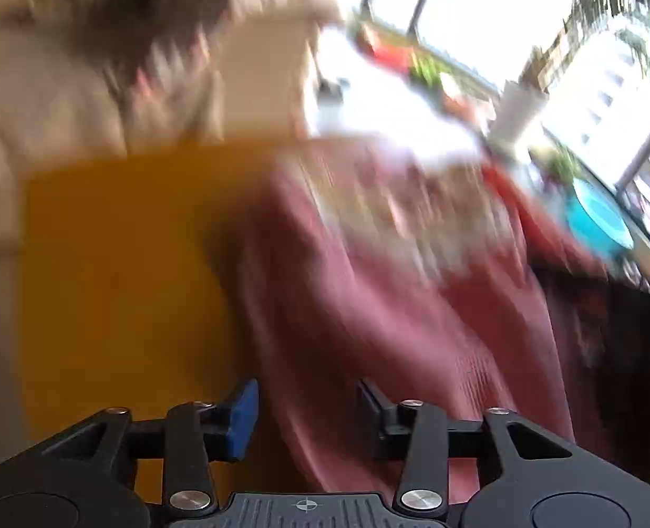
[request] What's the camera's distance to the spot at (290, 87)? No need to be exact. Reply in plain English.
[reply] The camera is 87 cm from the spot at (290, 87).
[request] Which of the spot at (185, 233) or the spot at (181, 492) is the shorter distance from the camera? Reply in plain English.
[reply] The spot at (181, 492) is nearer the lens.
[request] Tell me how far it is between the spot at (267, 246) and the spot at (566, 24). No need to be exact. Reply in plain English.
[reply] About 206 cm apart.
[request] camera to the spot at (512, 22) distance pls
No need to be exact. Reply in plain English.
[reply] Somewhere near 196 cm.
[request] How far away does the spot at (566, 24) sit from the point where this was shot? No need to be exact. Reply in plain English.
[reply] Estimated at 140 cm.
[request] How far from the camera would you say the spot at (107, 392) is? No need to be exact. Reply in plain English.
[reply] The spot at (107, 392) sits about 19 cm away.
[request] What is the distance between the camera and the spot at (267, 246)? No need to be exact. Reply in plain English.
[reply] The spot at (267, 246) sits about 27 cm away.
